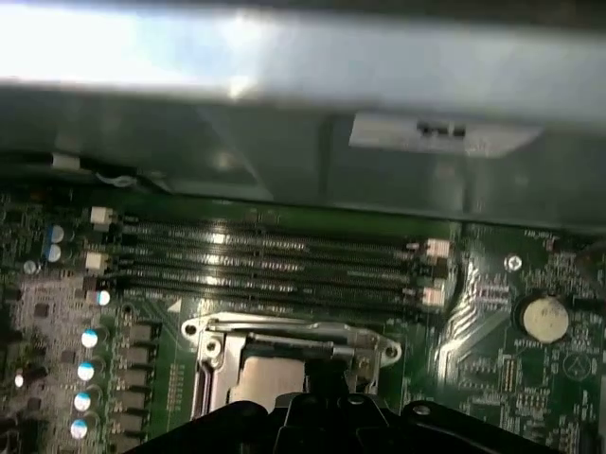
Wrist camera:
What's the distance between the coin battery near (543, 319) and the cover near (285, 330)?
Somewhere around 0.116 m.

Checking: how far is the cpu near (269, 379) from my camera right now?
Estimated at 0.167 m.

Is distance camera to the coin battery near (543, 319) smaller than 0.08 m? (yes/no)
No

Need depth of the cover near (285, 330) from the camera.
The cover near (285, 330) sits about 0.174 m away.

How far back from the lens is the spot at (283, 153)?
The spot at (283, 153) sits about 0.090 m away.

